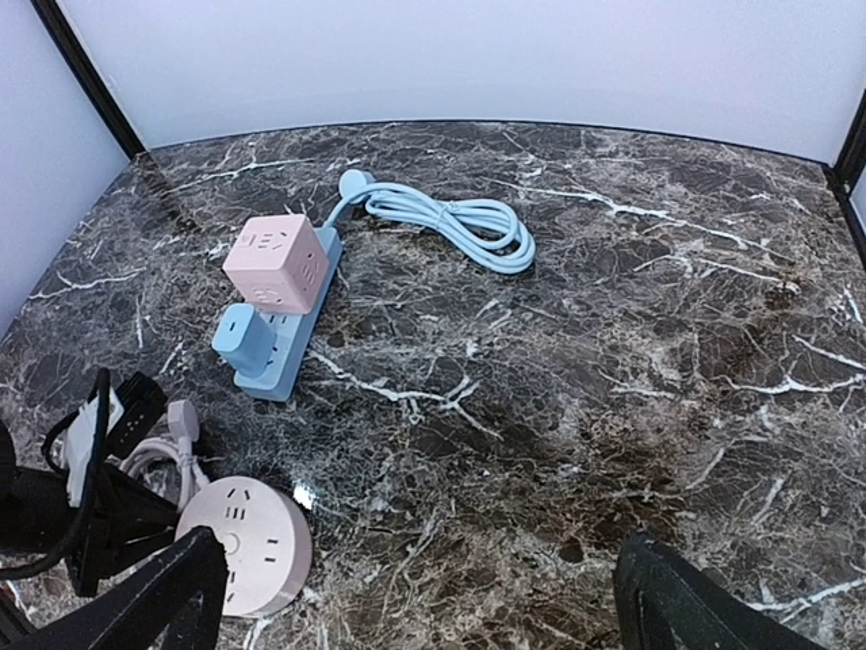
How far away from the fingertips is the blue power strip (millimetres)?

287 mm

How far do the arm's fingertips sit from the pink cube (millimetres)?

281 mm

